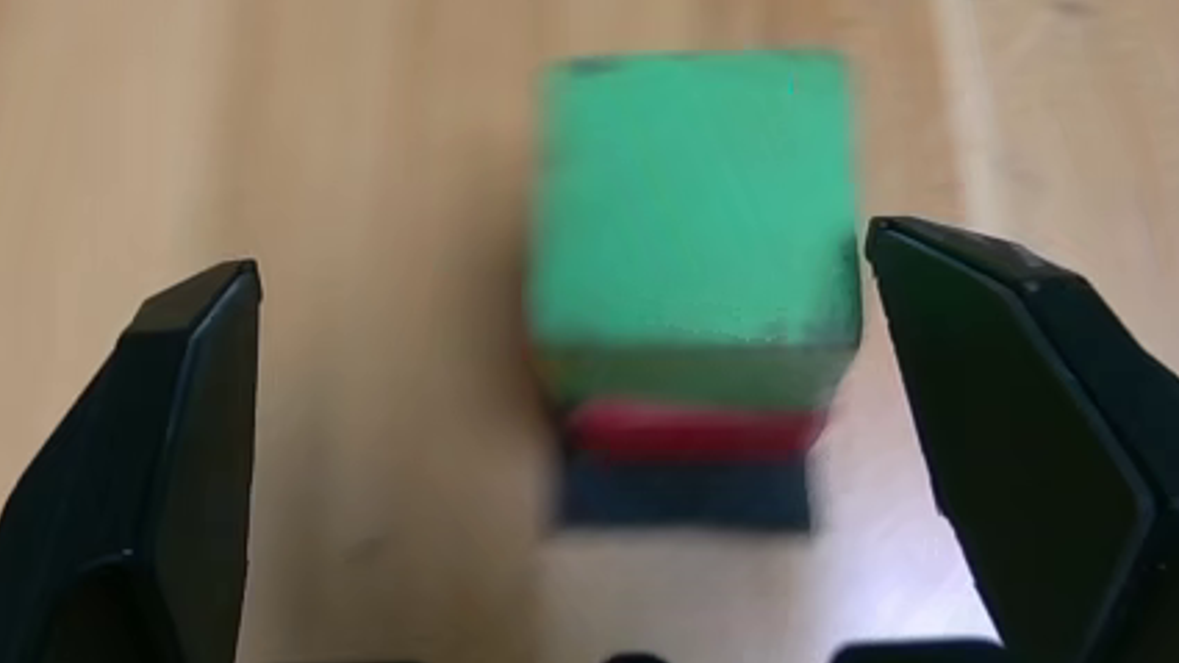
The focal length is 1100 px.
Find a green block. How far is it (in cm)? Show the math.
Pixel: (694, 234)
Edge pixels: (693, 54), (693, 403)
Apparent span = 403 - 54 = 349 px
Actual span ≈ 5.2 cm
Depth = focal length · actual span / apparent span = 1100 · 5.2 / 349 = 16.4 cm
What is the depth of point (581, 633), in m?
0.191
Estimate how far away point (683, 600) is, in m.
0.191
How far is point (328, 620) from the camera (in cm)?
19.9
